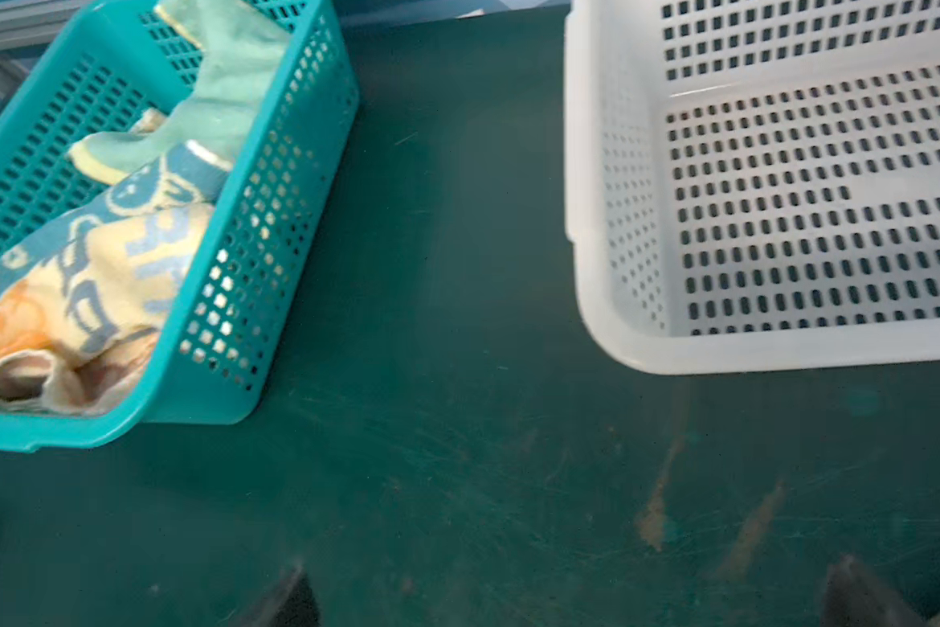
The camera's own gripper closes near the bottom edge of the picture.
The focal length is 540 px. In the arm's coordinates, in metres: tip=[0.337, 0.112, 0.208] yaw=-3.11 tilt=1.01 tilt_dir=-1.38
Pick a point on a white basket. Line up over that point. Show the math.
White basket: pixel (937, 86)
Spot straight below the gripper: (637, 612)
Error right in the image ≈ 0.210 m
Error up in the image ≈ 0.264 m
Image right, in the arm's axes = (cos(yaw), sin(yaw)) = (cos(-3.11), sin(-3.11)) = (-1.000, -0.032)
Image up, in the arm's axes = (-sin(yaw), cos(yaw)) = (0.032, -1.000)
Move = error right × image right + error up × image up = 0.210 × (-1.000, -0.032) + 0.264 × (0.032, -1.000) = (-0.202, -0.271) m
New position = tip + move = (0.337, 0.112) + (-0.202, -0.271) = (0.135, -0.159) m
Distance to move = √((-0.202)² + (-0.271)²) = 0.338 m
Lined up to begin with (within 0.02 m)? 0.338 ≥ 0.02, so no
